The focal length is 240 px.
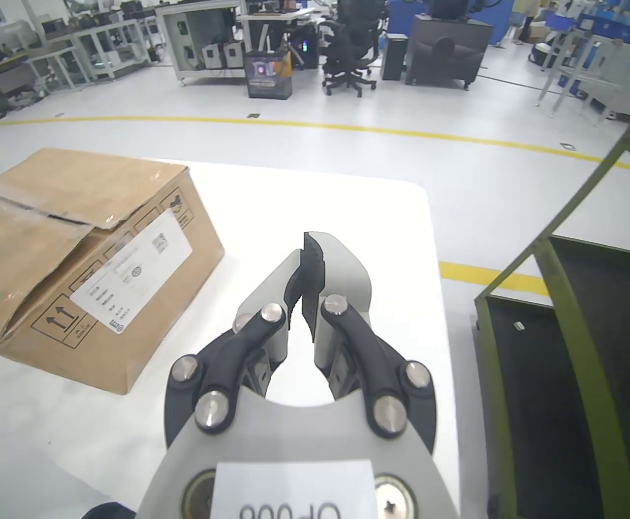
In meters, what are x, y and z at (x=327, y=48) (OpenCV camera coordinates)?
(0.236, -2.210, 2.477)

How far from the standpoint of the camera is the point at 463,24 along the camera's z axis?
2.31m

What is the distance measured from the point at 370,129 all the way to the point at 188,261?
2.21 meters

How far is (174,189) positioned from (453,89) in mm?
3748

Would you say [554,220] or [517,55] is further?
[517,55]

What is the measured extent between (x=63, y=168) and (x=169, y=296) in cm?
22.1

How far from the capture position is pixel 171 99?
2744mm

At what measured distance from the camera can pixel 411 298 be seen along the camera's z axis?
33.4 centimetres

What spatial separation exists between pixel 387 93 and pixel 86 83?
469.9cm

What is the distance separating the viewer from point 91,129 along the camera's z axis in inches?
91.70

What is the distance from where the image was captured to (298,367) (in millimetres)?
283

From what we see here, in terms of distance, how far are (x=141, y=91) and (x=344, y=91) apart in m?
2.71

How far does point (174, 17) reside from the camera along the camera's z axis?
2.60m

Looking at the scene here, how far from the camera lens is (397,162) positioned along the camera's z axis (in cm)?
172.8

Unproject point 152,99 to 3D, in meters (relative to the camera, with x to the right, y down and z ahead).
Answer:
(-1.888, -1.853, 2.783)

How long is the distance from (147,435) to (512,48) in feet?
24.12

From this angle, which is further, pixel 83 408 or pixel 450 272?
pixel 450 272

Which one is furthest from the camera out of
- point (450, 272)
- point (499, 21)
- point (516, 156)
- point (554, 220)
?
point (499, 21)

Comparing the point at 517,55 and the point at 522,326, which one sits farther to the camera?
the point at 517,55

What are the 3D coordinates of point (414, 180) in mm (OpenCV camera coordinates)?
(736, -476, 1580)

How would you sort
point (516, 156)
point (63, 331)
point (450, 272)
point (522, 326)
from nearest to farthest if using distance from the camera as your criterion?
point (63, 331) < point (522, 326) < point (450, 272) < point (516, 156)

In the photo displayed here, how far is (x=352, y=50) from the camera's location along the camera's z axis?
2355mm

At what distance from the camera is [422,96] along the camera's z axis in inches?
102.21
